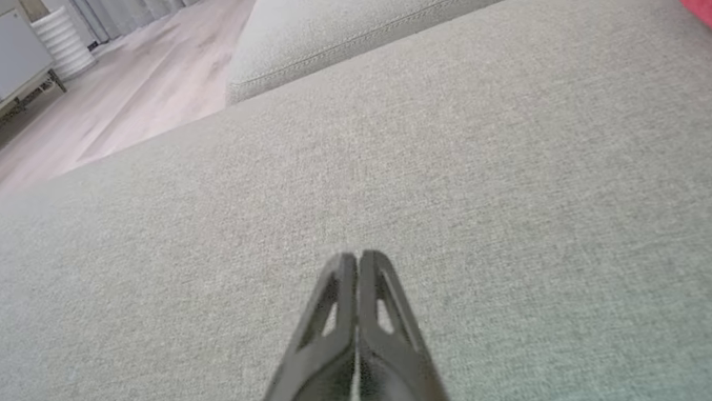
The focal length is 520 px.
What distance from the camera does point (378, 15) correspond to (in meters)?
0.608

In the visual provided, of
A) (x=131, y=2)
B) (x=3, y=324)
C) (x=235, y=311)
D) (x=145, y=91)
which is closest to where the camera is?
(x=235, y=311)

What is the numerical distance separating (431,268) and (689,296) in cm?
8.1

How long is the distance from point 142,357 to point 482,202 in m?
0.154

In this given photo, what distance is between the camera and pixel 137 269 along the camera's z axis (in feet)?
0.868

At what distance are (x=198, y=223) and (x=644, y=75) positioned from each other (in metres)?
0.228

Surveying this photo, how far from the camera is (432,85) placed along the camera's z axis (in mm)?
302

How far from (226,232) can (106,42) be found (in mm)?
3997

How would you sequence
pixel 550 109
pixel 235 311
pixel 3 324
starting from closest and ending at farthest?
pixel 235 311 → pixel 550 109 → pixel 3 324

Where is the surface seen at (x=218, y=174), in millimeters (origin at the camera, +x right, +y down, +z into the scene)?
(-84, -16, 317)

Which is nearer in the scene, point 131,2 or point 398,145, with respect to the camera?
point 398,145

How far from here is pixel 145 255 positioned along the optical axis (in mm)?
273

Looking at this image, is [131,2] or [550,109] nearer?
[550,109]

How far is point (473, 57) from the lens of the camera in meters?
0.317

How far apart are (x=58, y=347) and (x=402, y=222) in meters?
0.174

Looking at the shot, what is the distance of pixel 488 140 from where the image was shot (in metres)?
0.237

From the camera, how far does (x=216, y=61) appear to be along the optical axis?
2137 millimetres

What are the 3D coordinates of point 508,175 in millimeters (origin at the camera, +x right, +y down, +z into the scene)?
(62, -10, 213)

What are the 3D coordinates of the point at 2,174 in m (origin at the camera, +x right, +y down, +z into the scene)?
(-1.423, -0.106, 2.069)

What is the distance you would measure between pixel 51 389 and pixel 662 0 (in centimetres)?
36.7

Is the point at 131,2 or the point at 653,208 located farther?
the point at 131,2

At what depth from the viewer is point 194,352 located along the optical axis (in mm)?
204

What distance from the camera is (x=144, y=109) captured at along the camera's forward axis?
78.16 inches
